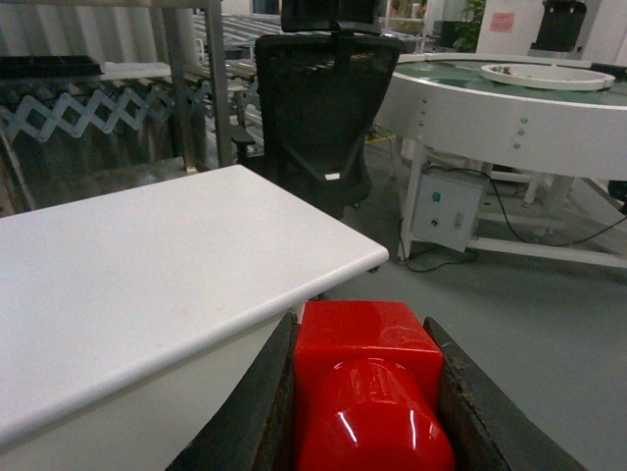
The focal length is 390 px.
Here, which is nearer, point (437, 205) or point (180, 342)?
point (180, 342)

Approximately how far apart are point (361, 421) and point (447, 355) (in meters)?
0.026

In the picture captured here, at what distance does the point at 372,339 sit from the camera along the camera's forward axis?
0.277ft

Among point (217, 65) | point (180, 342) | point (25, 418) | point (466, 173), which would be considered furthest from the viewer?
point (466, 173)

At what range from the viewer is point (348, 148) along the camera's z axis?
146.7 centimetres

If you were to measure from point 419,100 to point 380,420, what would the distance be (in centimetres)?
168.0

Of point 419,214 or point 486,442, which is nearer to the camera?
point 486,442

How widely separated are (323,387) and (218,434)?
0.021 m

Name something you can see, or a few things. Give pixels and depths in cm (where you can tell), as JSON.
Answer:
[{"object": "black office chair", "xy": [318, 107]}, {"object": "red block", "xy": [368, 387], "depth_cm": 7.1}, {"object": "white table", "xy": [147, 264], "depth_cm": 58.7}, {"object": "round white conveyor", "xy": [509, 97]}]

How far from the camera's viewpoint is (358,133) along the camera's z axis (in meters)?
1.447

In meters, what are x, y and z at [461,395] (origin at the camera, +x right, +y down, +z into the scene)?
(0.026, 0.028, 0.072)

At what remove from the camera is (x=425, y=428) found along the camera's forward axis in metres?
0.067

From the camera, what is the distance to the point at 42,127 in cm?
147.0

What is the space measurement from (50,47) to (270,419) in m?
2.429

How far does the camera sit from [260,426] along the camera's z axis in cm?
6.6

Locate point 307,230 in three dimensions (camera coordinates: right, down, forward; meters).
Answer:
(-0.021, -0.026, 0.685)

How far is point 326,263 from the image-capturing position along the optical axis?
23.47 inches

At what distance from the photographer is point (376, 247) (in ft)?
2.096
